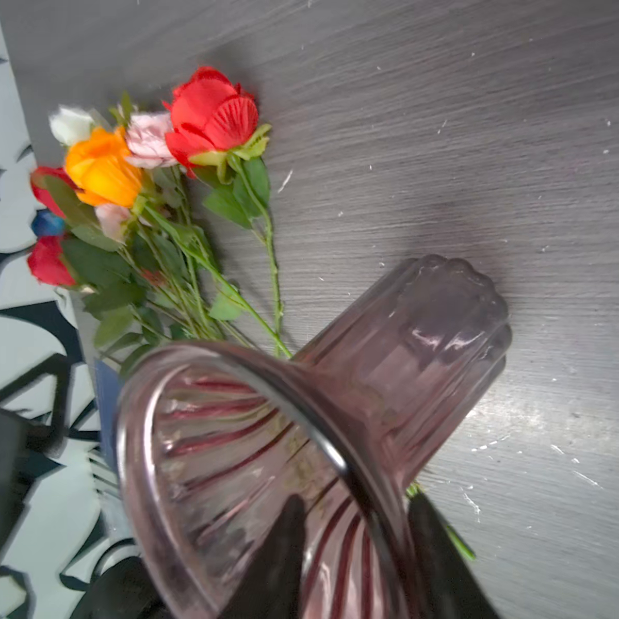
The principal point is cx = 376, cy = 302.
xyz of the orange bloom relative to the camera, in centimeters, axes x right, y down, z forward.
(-22.5, -11.3, 31.1)

Give the coordinates of the red rose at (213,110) relative to where the fingertips meet when the gripper is closed, in centimeters, camera axes x right, y down, z forward.
(-11.3, -20.1, 18.0)

